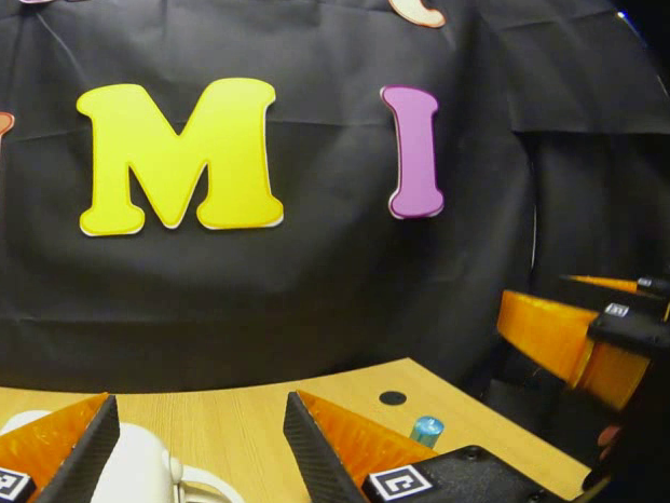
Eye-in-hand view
Kindly provide the distance between the wooden table @ (214, 420) and the spot at (271, 201).
=> 42.4 cm
how far away is the spot at (406, 453) from the camera in this shot
=> 9.0 cm
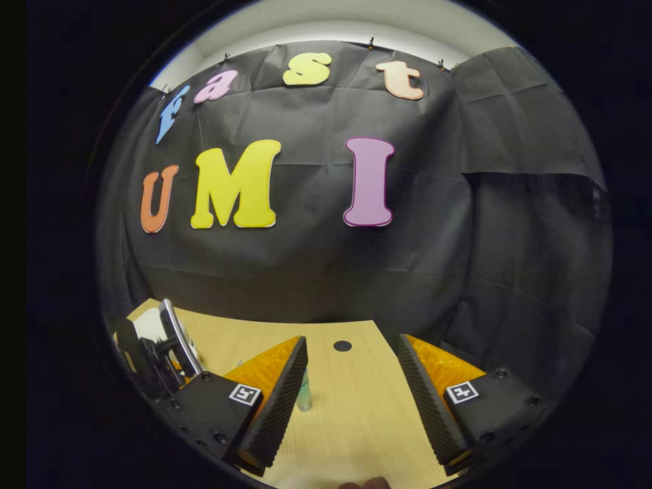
Kindly provide the distance between the spot at (339, 195) and the spot at (474, 395).
=> 68.9 cm
how far away is the spot at (354, 409) from the camera in this shot
=> 35.9 cm
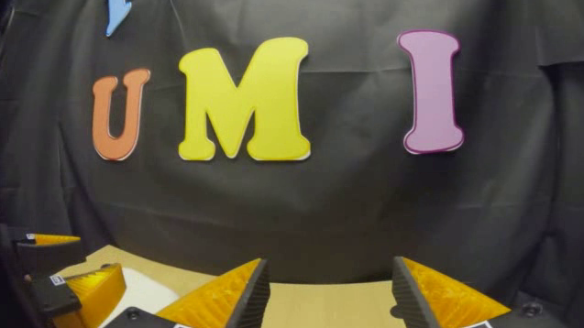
Kindly provide the distance between the suitcase @ (137, 293) and the spot at (269, 38).
=> 86.1 cm
how far away is the suitcase @ (137, 293) from the camera in this shot
=> 69.8 cm
